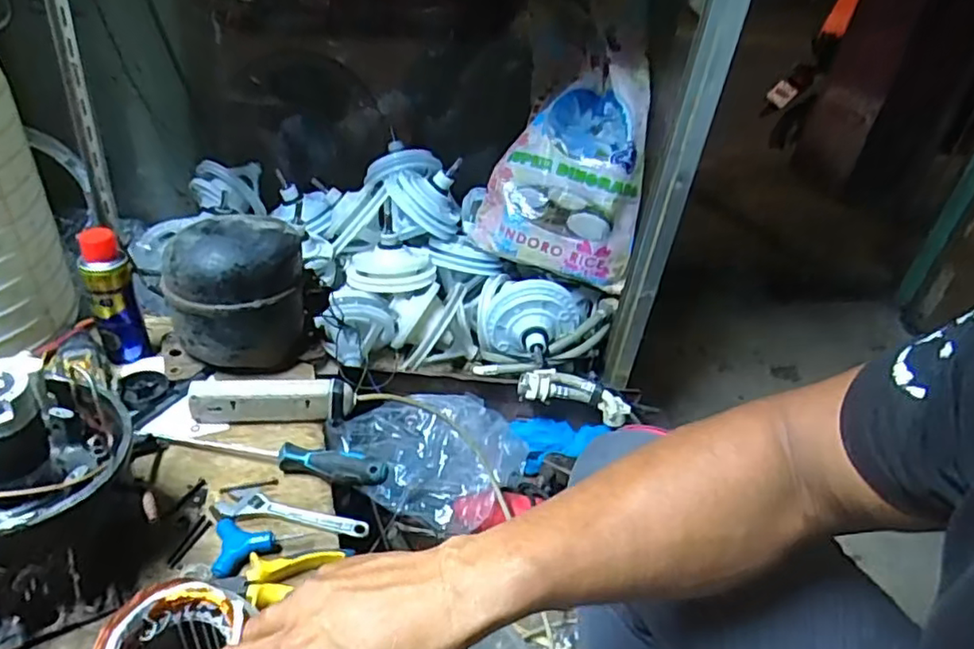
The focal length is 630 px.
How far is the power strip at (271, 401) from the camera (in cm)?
69.6
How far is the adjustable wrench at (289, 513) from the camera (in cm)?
60.5
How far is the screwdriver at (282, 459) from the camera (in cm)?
65.2
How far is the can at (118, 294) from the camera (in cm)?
72.6
